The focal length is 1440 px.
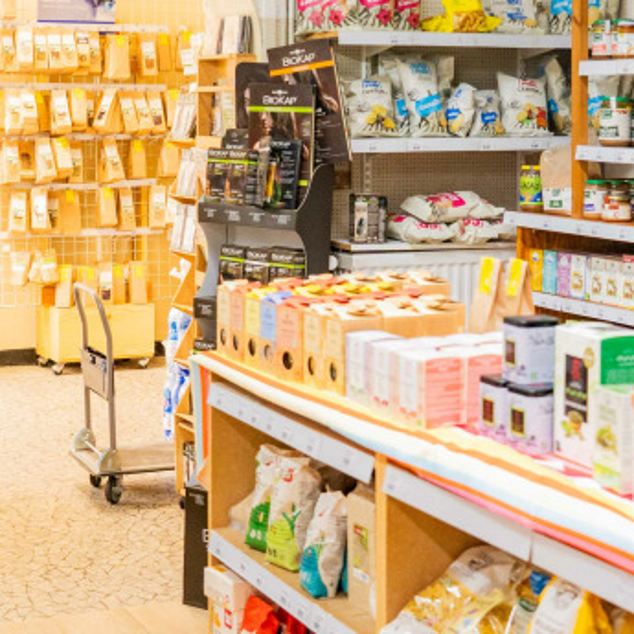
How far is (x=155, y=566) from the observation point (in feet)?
19.3

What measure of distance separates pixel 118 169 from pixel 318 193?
5056 mm

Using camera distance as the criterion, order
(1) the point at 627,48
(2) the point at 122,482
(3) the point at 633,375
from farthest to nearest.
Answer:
(2) the point at 122,482 → (1) the point at 627,48 → (3) the point at 633,375

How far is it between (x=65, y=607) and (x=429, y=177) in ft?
7.52

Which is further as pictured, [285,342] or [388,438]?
[285,342]

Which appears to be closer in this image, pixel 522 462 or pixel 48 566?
pixel 522 462

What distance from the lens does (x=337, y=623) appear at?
117 inches

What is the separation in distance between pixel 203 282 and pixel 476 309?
2.11 meters

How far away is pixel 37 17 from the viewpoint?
33.3ft

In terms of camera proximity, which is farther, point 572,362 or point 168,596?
point 168,596

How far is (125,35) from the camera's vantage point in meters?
10.1

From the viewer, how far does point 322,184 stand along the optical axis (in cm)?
534

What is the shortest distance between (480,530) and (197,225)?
411 cm

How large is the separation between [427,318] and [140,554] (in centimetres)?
316

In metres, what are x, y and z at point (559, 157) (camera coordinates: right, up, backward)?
(0.91, 0.60, -5.41)

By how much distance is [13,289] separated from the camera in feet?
34.3

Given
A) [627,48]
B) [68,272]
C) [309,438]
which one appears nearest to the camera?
[309,438]

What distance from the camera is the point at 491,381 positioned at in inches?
104

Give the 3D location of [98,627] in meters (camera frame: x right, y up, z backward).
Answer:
(-0.79, -1.12, -5.21)

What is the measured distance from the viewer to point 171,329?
6.66 meters

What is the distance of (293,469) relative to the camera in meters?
3.35

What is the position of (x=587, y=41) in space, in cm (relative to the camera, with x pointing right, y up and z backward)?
(99, 101, -527)

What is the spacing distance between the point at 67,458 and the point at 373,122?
311 cm
